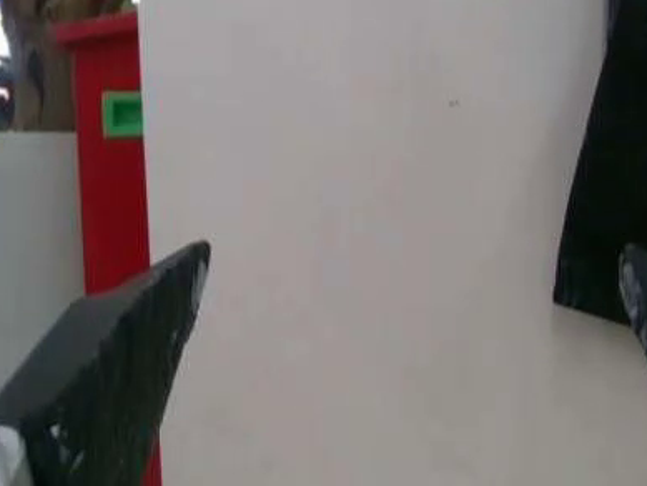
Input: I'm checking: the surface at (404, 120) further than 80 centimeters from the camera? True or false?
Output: false
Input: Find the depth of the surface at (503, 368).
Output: 44.4 centimeters
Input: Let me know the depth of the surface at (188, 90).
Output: 48.1 centimeters
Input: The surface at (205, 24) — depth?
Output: 47.3 centimeters
